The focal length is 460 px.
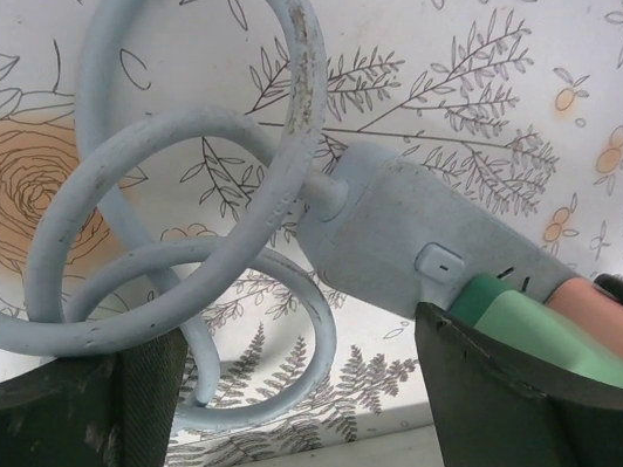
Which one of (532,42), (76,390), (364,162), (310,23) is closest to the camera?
(76,390)

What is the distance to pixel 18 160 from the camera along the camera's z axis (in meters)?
0.116

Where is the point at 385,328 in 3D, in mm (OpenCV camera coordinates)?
(31, 40, 191)

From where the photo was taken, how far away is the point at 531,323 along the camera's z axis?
134 mm

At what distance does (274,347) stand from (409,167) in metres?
0.086

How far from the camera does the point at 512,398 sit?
0.259 feet

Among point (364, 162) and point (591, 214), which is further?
point (591, 214)

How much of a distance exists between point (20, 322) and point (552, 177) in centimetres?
19.1

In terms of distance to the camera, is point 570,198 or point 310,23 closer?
point 310,23

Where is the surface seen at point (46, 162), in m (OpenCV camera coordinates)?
(-0.070, -0.019, 0.119)

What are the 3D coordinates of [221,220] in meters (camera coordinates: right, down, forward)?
(-0.028, -0.004, 0.144)

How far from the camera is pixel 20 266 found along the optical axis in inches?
4.98

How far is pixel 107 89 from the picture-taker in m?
0.117

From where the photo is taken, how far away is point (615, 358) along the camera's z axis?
0.137 m

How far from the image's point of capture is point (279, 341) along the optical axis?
0.173 meters

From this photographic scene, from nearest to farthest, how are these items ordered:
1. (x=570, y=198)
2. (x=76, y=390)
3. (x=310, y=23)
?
(x=76, y=390), (x=310, y=23), (x=570, y=198)

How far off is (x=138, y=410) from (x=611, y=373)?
12.5 cm

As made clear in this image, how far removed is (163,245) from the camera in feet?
0.365

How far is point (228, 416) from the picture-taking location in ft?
0.546

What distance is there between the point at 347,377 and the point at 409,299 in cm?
6.4

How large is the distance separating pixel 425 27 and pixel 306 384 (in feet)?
0.424

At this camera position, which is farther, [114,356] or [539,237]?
[539,237]
